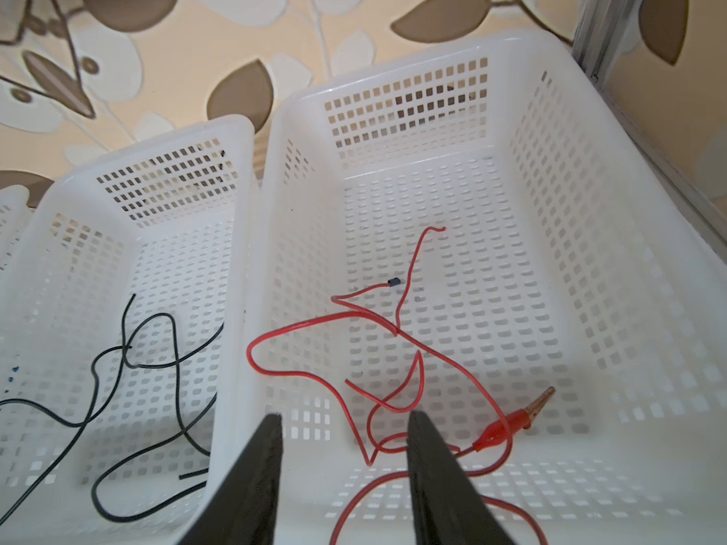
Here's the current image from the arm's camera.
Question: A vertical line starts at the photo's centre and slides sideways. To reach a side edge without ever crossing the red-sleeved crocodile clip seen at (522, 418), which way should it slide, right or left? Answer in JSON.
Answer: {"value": "left"}

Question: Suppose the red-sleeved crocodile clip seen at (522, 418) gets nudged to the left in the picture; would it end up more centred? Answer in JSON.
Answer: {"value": "yes"}

